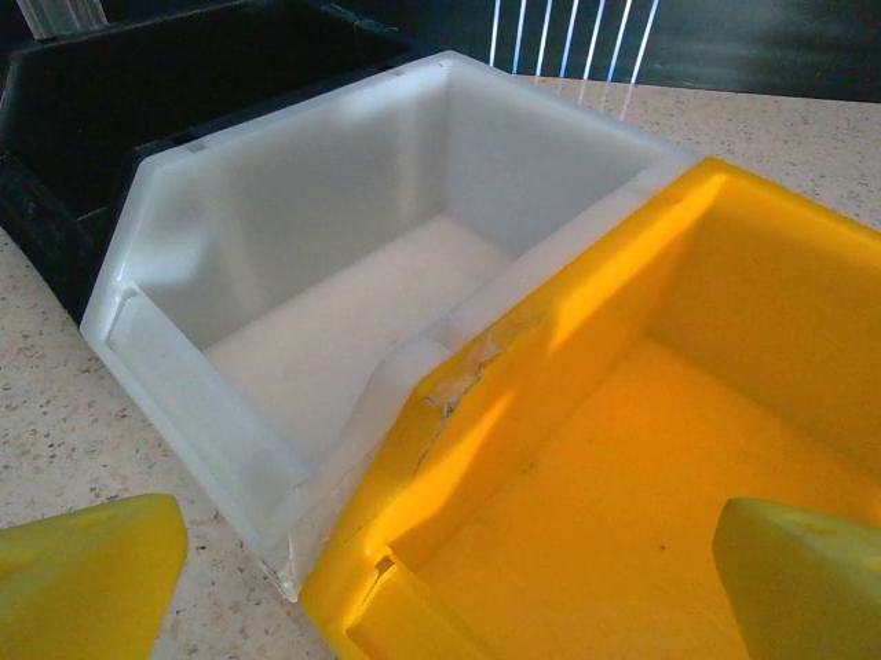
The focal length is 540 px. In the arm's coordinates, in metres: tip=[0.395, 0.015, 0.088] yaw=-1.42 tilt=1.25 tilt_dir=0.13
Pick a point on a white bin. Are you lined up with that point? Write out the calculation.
White bin: at (165, 366)
Spot straight below the gripper: (437, 598)
Gap right in the picture ≈ -0.084 m
Gap up in the picture ≈ 0.061 m
Picture right, in the arm's axes = (cos(yaw), sin(yaw)) = (cos(-1.42), sin(-1.42)) = (0.150, -0.989)
Picture up, in the arm's axes = (-sin(yaw), cos(yaw)) = (0.989, 0.150)
Move = gap right * picture right + gap up * picture up = -0.084 * (0.150, -0.989) + 0.061 * (0.989, 0.150) = (0.048, 0.092) m
Goal = tip + move = (0.395, 0.015) + (0.048, 0.092) = (0.443, 0.107) m
Distance to move = sqrt(0.048^2 + 0.092^2) = 0.104 m
Lined up (within 0.02 m)? 0.104 >= 0.02, so no
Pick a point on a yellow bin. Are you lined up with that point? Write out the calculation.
Yellow bin: at (551, 316)
Spot straight below the gripper: (437, 598)
Gap right in the picture ≈ 0.024 m
Gap up in the picture ≈ 0.052 m
Picture right, in the arm's axes = (cos(yaw), sin(yaw)) = (cos(-1.42), sin(-1.42)) = (0.150, -0.989)
Picture up, in the arm's axes = (-sin(yaw), cos(yaw)) = (0.989, 0.150)
Move = gap right * picture right + gap up * picture up = 0.024 * (0.150, -0.989) + 0.052 * (0.989, 0.150) = (0.055, -0.016) m
Goal = tip + move = (0.395, 0.015) + (0.055, -0.016) = (0.450, -0.001) m
Distance to move = sqrt(0.055^2 + (-0.016)^2) = 0.057 m
Lined up (within 0.02 m)? 0.057 >= 0.02, so no
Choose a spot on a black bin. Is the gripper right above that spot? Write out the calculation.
Black bin: at (57, 205)
Spot straight below the gripper: (437, 598)
Gap right in the picture ≈ -0.149 m
Gap up in the picture ≈ 0.131 m
Picture right, in the arm's axes = (cos(yaw), sin(yaw)) = (cos(-1.42), sin(-1.42)) = (0.150, -0.989)
Picture up, in the arm's axes = (-sin(yaw), cos(yaw)) = (0.989, 0.150)
Move = gap right * picture right + gap up * picture up = -0.149 * (0.150, -0.989) + 0.131 * (0.989, 0.150) = (0.107, 0.167) m
Goal = tip + move = (0.395, 0.015) + (0.107, 0.167) = (0.502, 0.182) m
Distance to move = sqrt(0.107^2 + 0.167^2) = 0.198 m
Lined up (within 0.02 m)? 0.198 >= 0.02, so no
